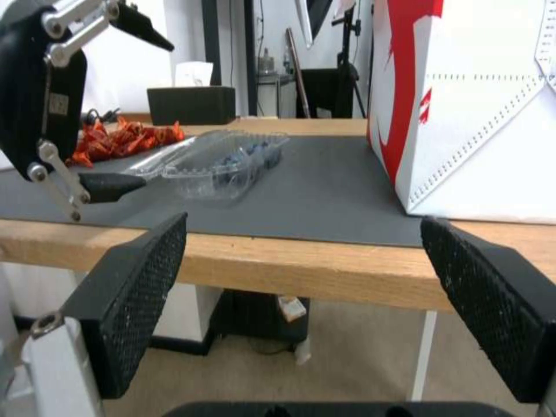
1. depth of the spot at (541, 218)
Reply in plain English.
24.6 cm from the camera.
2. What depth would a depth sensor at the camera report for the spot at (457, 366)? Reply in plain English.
Looks like 114.7 cm.
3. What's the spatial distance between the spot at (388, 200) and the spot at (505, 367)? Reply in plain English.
It comes to 24.1 cm.
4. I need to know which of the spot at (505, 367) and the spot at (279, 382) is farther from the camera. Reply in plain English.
The spot at (279, 382) is further.
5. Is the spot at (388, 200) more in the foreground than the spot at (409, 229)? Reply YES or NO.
NO
